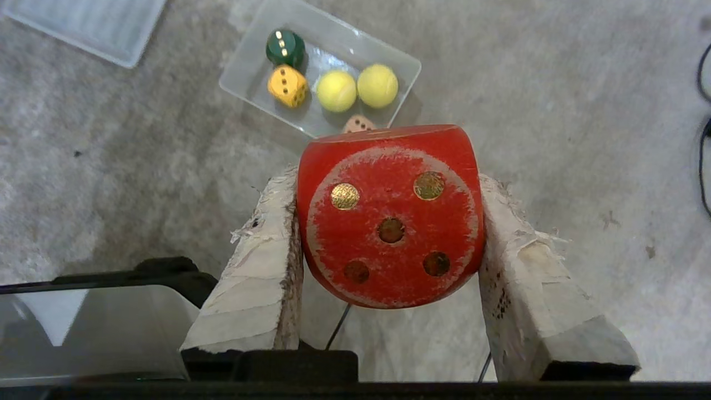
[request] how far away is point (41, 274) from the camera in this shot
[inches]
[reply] In camera coordinates, point (41, 274) has a depth of 25.1 inches.
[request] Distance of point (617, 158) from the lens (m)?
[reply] In this image, the depth of point (617, 158) is roughly 0.589 meters.
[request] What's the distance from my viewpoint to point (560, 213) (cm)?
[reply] From the viewpoint of this photo, point (560, 213) is 58.8 centimeters away.
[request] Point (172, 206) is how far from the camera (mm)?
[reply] Point (172, 206) appears at a camera distance of 625 millimeters.
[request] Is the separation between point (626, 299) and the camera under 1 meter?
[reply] Yes.
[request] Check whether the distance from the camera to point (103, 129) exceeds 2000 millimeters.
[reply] No.
